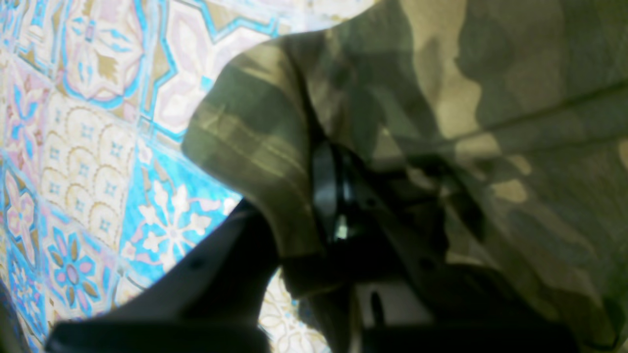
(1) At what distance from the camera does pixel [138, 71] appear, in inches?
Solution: 6.1 in
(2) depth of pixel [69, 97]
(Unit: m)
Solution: 0.181 m
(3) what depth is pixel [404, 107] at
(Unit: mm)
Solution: 101 mm
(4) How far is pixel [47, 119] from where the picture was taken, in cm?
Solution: 19.5 cm
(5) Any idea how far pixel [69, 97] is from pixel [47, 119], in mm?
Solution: 35 mm
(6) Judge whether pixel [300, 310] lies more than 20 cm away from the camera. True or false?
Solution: False
